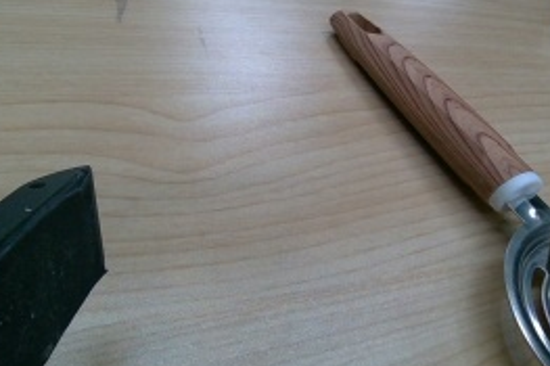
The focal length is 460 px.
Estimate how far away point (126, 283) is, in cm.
12.3
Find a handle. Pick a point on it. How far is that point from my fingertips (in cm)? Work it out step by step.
Where the fingertips would meet: at (317, 205), depth ~ 11.4 cm
Handle: at (471, 145), depth ~ 16.0 cm
Forward = object depth - fingertip depth = 16.0 - 11.4 = 4.6 cm
Right of the fingertips ~ 5.9 cm
Down from the fingertips ~ -1.8 cm
Straight-line distance = sqrt(forward**2 + right**2 + down**2) = sqrt(4.6**2 + 5.9**2 + (-1.8)**2) = 7.7 cm
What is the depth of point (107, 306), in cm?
11.7
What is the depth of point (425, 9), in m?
0.26
